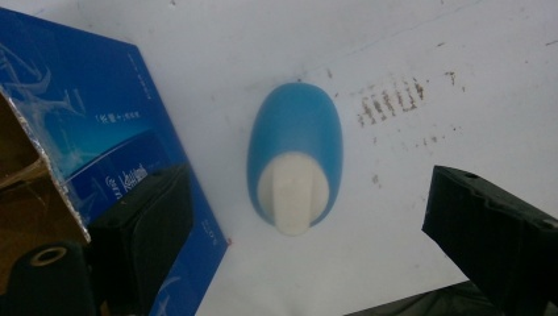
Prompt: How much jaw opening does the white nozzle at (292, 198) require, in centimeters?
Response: The white nozzle at (292, 198): about 3.2 cm.

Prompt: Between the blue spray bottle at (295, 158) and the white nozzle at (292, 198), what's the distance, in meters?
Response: I get 0.019 m.

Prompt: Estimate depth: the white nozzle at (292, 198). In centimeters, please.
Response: Around 12.0 cm.

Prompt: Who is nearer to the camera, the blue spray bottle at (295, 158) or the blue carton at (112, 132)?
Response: It looks like the blue spray bottle is nearer.

